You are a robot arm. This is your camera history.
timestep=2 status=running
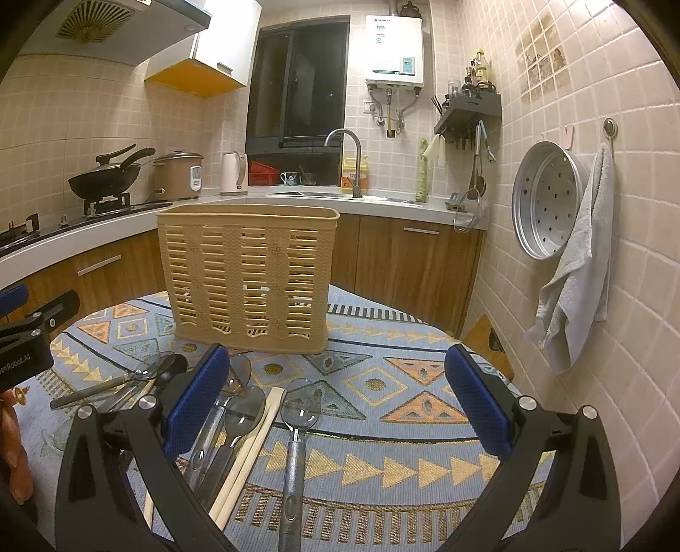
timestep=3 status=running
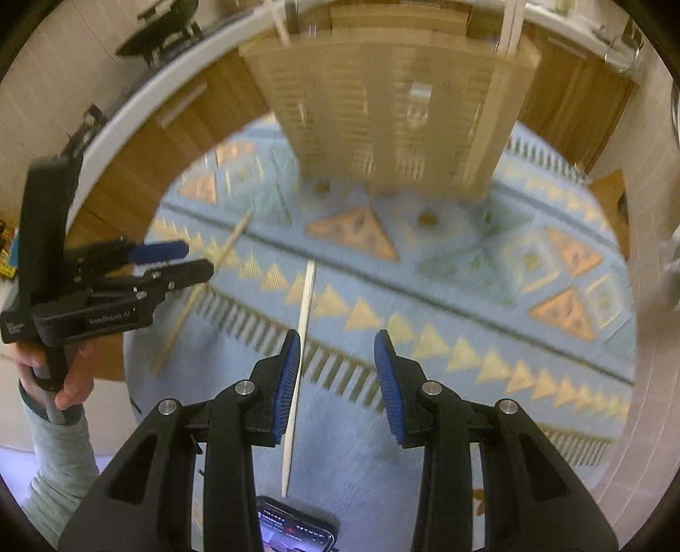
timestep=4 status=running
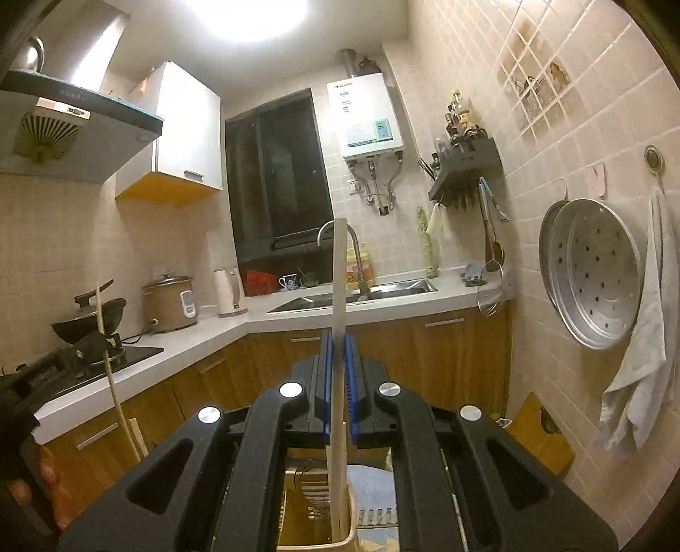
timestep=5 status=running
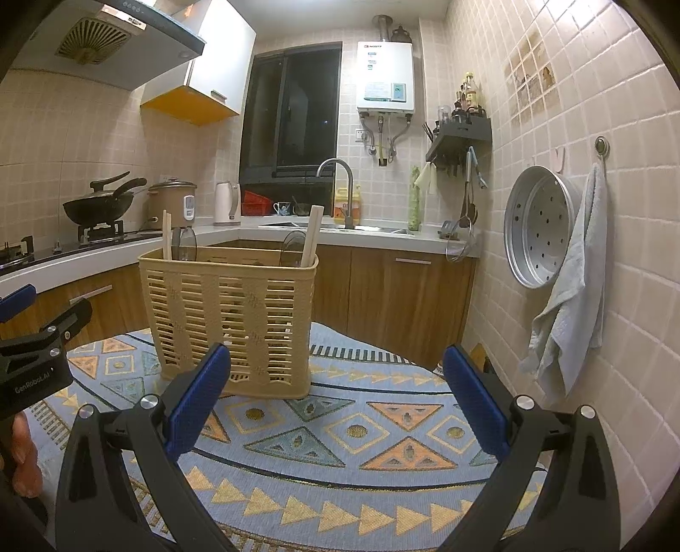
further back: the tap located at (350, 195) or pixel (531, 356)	the tap located at (350, 195)
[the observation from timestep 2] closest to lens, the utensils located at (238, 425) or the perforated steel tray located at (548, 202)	the utensils
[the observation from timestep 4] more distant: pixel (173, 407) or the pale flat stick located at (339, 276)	pixel (173, 407)
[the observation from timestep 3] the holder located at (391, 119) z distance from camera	0.156 meters
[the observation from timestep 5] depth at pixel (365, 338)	1.138 meters
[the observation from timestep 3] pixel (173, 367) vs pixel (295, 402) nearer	pixel (295, 402)
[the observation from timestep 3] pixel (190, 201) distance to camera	0.287 meters
